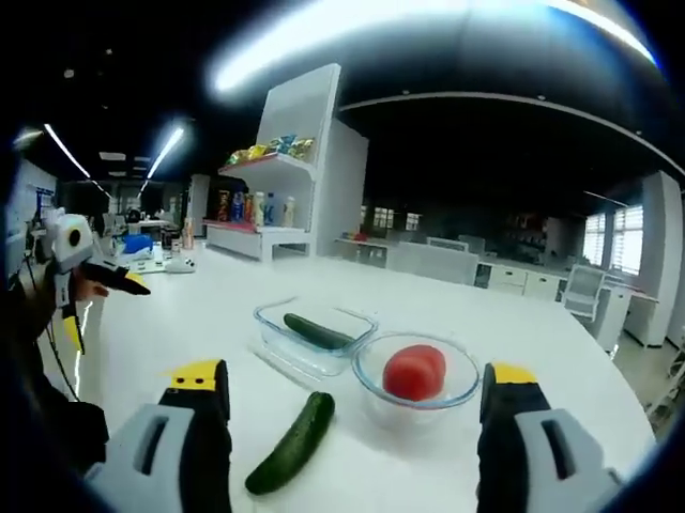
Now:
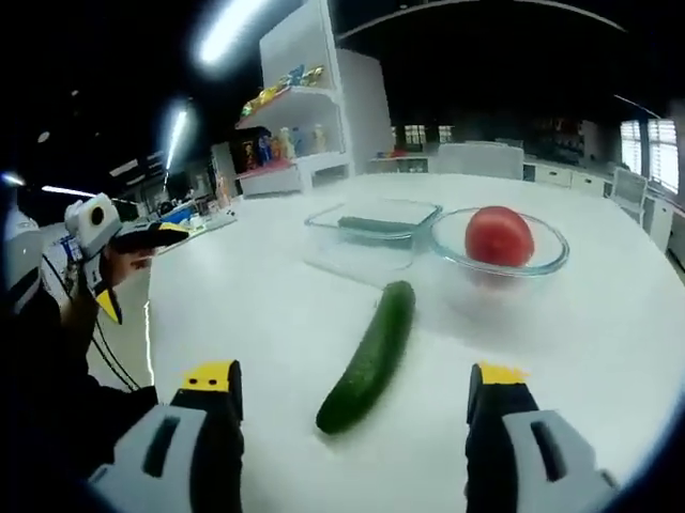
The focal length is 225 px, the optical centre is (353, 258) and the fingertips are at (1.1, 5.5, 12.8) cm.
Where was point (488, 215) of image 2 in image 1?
[407, 357]
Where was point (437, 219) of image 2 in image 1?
[368, 342]
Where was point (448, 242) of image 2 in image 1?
[370, 373]
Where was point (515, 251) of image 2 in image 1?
[425, 389]
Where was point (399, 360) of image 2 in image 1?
[315, 454]
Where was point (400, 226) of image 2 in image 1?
[337, 337]
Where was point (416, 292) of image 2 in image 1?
[337, 402]
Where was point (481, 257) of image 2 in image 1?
[394, 391]
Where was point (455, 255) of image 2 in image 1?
[373, 386]
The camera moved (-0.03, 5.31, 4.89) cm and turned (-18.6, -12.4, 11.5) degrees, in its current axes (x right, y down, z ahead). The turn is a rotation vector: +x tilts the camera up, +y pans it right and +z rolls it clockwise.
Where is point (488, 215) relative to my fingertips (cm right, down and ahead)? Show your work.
In image 1: (407, 357)
Lens distortion: too large to triangulate
Depth ≈ 17.2 cm
Right of the camera ≈ 12.0 cm
Down from the camera ≈ -3.8 cm
Offset = (right, down, depth) - fingertips = (12.0, -3.8, 17.2) - (1.1, 5.5, 12.8) = (10.9, -9.3, 4.4) cm
Between the fingers? no
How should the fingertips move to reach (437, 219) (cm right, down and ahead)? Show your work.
In image 1: (368, 342)
Lens distortion: too large to triangulate
Depth ≈ 26.4 cm
Right of the camera ≈ 10.4 cm
Down from the camera ≈ -4.8 cm
Offset = (right, down, depth) - fingertips = (10.4, -4.8, 26.4) - (1.1, 5.5, 12.8) = (9.3, -10.3, 13.6) cm
Between the fingers? no
